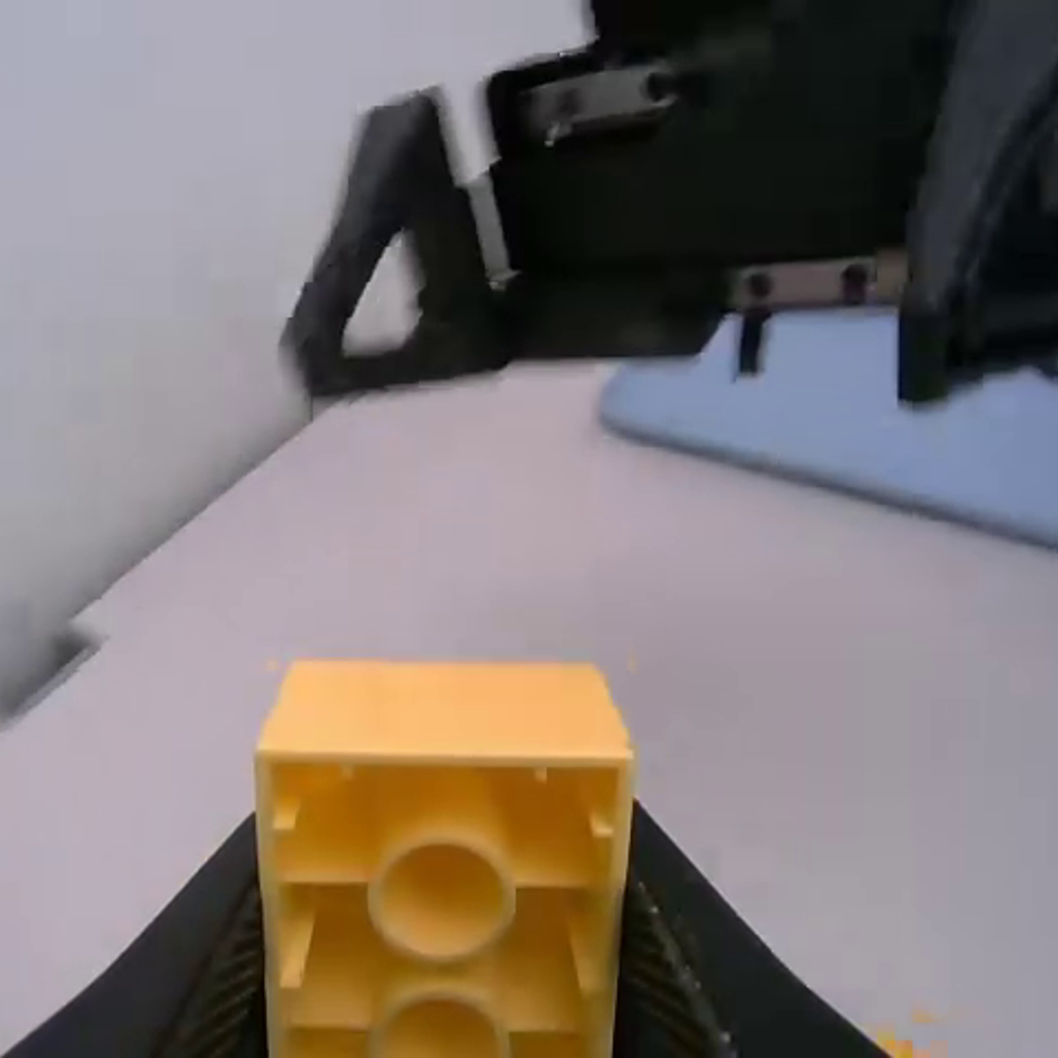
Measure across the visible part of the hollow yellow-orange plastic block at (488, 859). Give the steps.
Physical size ≈ 3.2 cm
Edge pixels: (261, 859), (627, 859)
Size in pixels = 627 − 261 = 366 px
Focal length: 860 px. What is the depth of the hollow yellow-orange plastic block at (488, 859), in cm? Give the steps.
Depth = focal length × physical size / size in pixels = 860 × 3.2 / 366 = 7.5 cm
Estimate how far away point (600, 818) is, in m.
0.072
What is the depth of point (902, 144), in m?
0.154
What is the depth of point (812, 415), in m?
0.622
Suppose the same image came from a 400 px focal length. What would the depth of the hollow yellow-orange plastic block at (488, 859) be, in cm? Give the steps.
Depth = focal length × physical size / size in pixels = 400 × 3.2 / 366 = 3.5 cm
